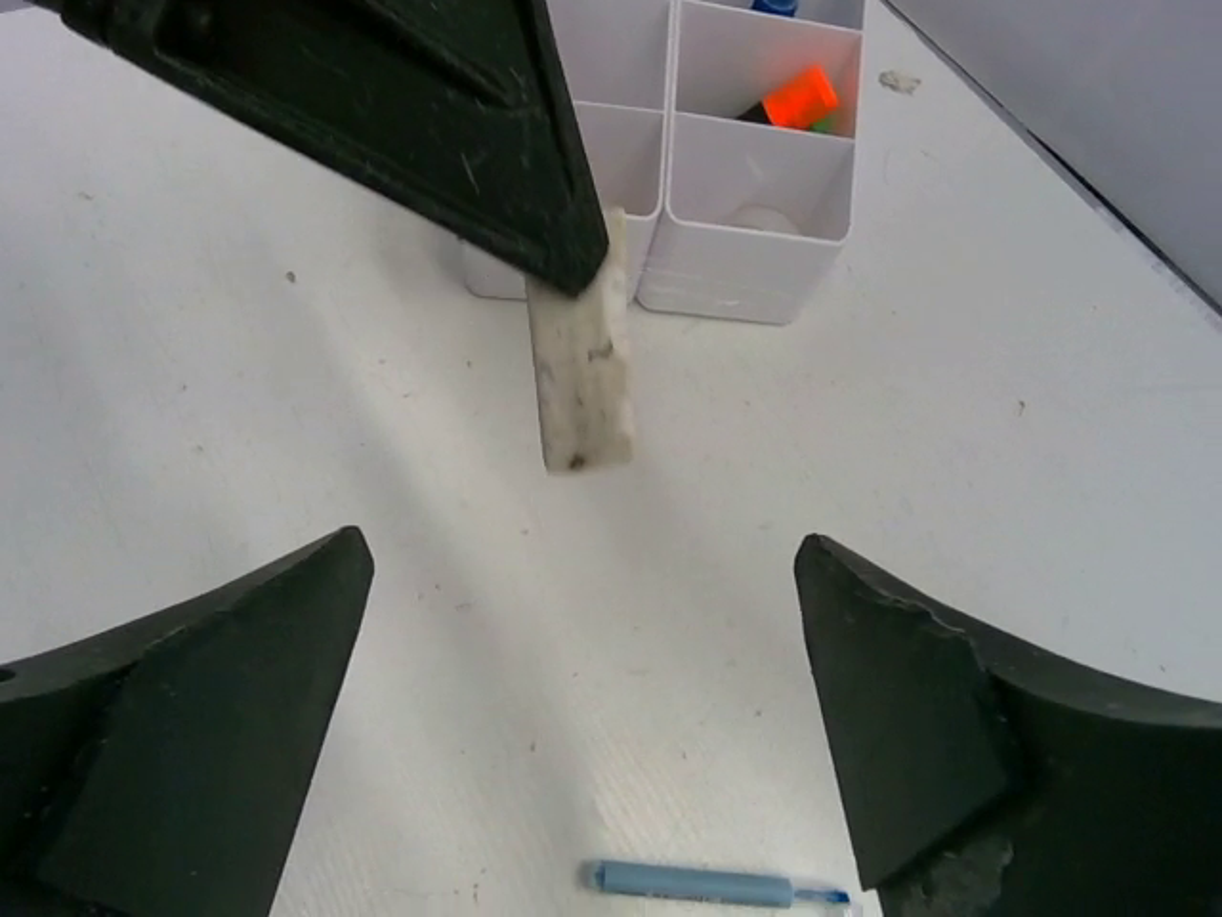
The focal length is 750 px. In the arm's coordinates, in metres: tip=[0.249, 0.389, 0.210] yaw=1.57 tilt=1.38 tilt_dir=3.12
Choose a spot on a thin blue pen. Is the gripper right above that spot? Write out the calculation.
Thin blue pen: at (613, 877)
Spot straight below the gripper: (532, 719)
Gap right in the picture ≈ 0.035 m
Gap up in the picture ≈ -0.058 m
Picture right, in the arm's axes = (cos(yaw), sin(yaw)) = (cos(1.57), sin(1.57)) = (0.001, 1.000)
Picture up, in the arm's axes = (-sin(yaw), cos(yaw)) = (-1.000, 0.001)
Move = gap right · picture right + gap up · picture up = 0.035 · (0.001, 1.000) + (-0.058) · (-1.000, 0.001) = (0.058, 0.035) m
New position = tip + move = (0.249, 0.389) + (0.058, 0.035) = (0.307, 0.424) m
Distance to move = √(0.058² + 0.035²) = 0.068 m
Lined up (within 0.02 m)? 0.068 ≥ 0.02, so no
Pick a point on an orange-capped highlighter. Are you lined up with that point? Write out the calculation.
Orange-capped highlighter: at (804, 100)
Spot straight below the gripper: (532, 719)
Gap right in the picture ≈ 0.113 m
Gap up in the picture ≈ 0.283 m
Picture right, in the arm's axes = (cos(yaw), sin(yaw)) = (cos(1.57), sin(1.57)) = (0.001, 1.000)
Picture up, in the arm's axes = (-sin(yaw), cos(yaw)) = (-1.000, 0.001)
Move = gap right · picture right + gap up · picture up = 0.113 · (0.001, 1.000) + 0.283 · (-1.000, 0.001) = (-0.283, 0.113) m
New position = tip + move = (0.249, 0.389) + (-0.283, 0.113) = (-0.034, 0.502) m
Distance to move = √((-0.283)² + 0.113²) = 0.305 m
Lined up (within 0.02 m)? 0.305 ≥ 0.02, so no
